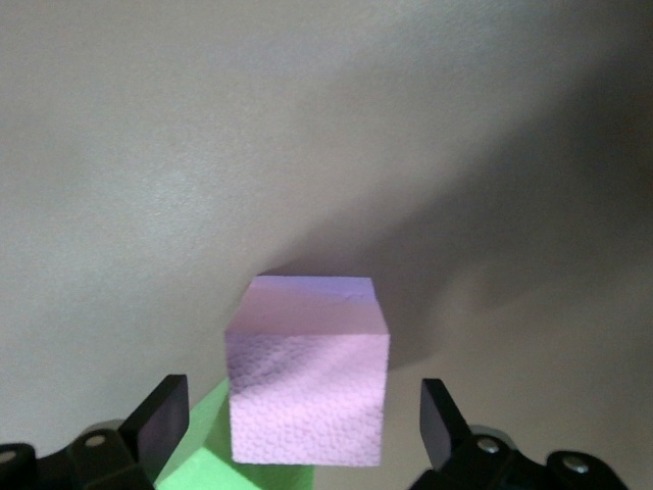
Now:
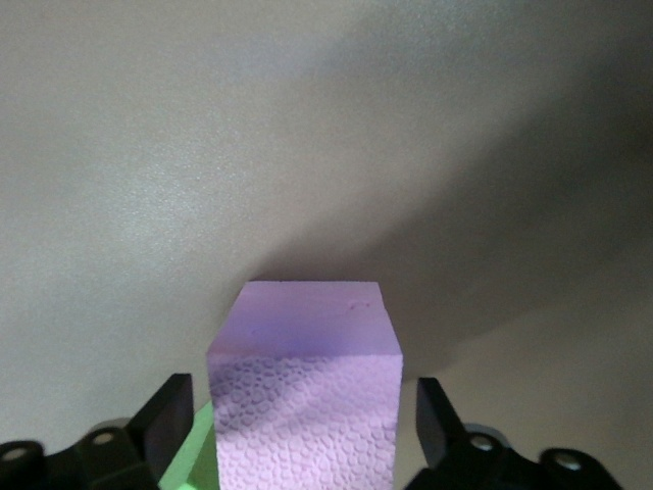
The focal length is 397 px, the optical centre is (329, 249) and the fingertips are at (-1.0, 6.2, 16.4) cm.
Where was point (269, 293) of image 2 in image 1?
[276, 286]
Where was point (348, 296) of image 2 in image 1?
[344, 289]
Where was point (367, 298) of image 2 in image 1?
[361, 291]
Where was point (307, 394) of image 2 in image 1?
[309, 367]
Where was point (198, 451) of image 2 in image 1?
[213, 420]
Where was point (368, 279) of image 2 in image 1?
[363, 275]
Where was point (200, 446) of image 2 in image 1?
[215, 416]
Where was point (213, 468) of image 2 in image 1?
[227, 432]
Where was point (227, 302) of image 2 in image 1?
[237, 294]
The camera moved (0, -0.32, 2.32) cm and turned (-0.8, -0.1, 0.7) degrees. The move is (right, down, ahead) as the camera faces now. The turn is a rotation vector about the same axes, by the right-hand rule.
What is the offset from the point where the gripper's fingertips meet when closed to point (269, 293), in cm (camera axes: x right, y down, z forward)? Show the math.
Same point in image 1: (276, 286)
Lens distortion: small
Corrected for the turn = (276, 286) rotated by (0.8, 0.1, -0.7) degrees = (277, 281)
Shift in y = 281 − 293 = -12 px
Pixels from centre = 281 − 249 = 32 px
Depth = (focal length × move down − pixels from centre × move ahead) ÷ shift = (397 × (-0.32) − 32 × 2.32) ÷ (-12) = (-127.04 − 74.24) ÷ (-12) = -201.28 ÷ (-12) = 16.8 cm
Right of the camera = (x − centre x) × depth ÷ focal length = (269 − 329) × 16.8 ÷ 397 = -2.5 cm
Down from the camera = (y − centre y) × depth ÷ focal length = (293 − 249) × 16.8 ÷ 397 = 1.9 cm
Offset = (right, down, depth) − fingertips = (-2.5, 1.9, 16.8) − (-1.0, 6.2, 16.4) = (-1.5, -4.3, 0.4) cm
Between the fingers? no
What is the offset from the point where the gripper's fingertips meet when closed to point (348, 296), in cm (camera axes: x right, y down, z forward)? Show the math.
Same point in image 1: (344, 289)
Lens distortion: small
Corrected for the turn = (344, 289) rotated by (0.8, 0.1, -0.7) degrees = (345, 283)
Shift in y = 283 − 296 = -13 px
Pixels from centre = 283 − 249 = 34 px
Depth = (focal length × move down − pixels from centre × move ahead) ÷ shift = (397 × (-0.32) − 34 × 2.32) ÷ (-13) = (-127.04 − 78.88) ÷ (-13) = -205.92 ÷ (-13) = 15.8 cm
Right of the camera = (x − centre x) × depth ÷ focal length = (348 − 329) × 15.8 ÷ 397 = 0.8 cm
Down from the camera = (y − centre y) × depth ÷ focal length = (296 − 249) × 15.8 ÷ 397 = 1.9 cm
Offset = (right, down, depth) − fingertips = (0.8, 1.9, 15.8) − (-1.0, 6.2, 16.4) = (1.8, -4.3, -0.6) cm
Between the fingers? no
